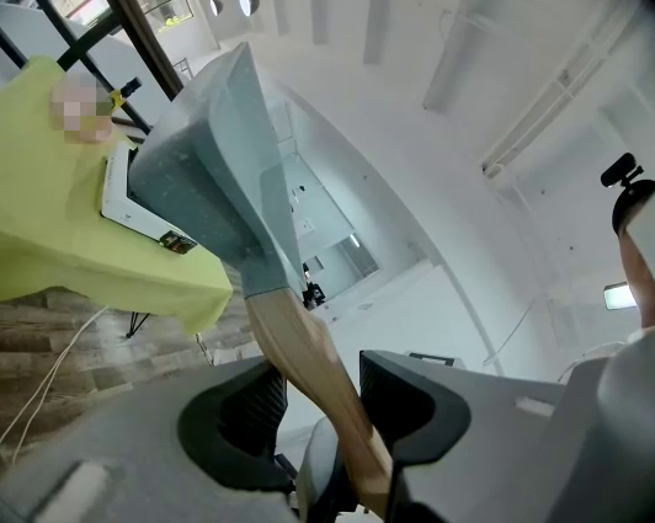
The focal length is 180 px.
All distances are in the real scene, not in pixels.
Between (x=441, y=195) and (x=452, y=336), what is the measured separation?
1.355 metres

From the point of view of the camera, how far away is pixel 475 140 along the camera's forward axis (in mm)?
1743

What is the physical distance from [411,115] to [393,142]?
0.705 meters

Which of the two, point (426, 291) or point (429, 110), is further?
point (429, 110)

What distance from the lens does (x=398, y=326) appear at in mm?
1436

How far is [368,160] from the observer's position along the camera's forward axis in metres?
1.728

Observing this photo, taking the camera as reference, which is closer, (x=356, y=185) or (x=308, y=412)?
(x=308, y=412)

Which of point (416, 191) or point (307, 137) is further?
point (307, 137)

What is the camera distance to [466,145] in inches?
72.28

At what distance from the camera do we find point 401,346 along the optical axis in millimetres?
1403

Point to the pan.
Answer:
[212, 164]

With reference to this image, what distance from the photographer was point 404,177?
169.0 centimetres

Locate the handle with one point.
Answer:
(310, 371)

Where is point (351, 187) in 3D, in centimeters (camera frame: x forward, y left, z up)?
(383.4, -52.1, 159.1)

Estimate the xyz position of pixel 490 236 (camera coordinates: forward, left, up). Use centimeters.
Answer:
(157.6, -169.1, 26.0)

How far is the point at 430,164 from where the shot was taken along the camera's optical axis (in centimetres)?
175.2

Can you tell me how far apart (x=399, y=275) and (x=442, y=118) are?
8.739 ft

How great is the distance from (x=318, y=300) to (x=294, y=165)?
15.502 feet

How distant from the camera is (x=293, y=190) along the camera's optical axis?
390.6 cm
